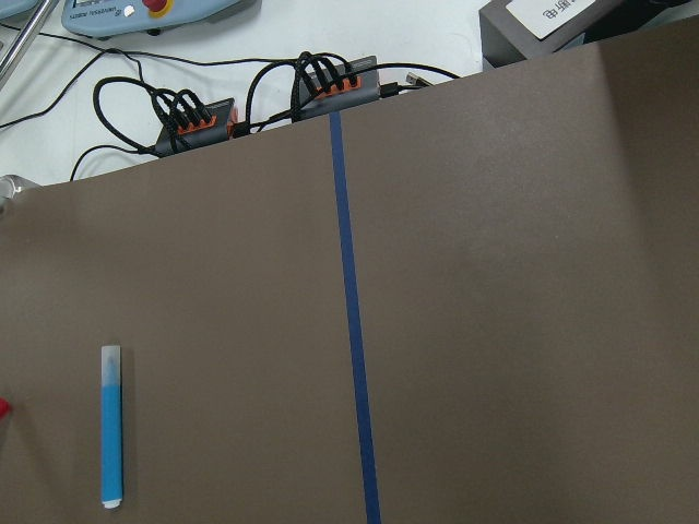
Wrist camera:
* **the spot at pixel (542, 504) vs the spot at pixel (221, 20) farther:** The spot at pixel (221, 20).
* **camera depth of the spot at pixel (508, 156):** 15.3 inches.
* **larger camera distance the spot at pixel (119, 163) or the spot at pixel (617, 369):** The spot at pixel (119, 163).
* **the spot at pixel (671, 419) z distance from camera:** 12.6 inches.
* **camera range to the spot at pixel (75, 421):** 17.8 inches.
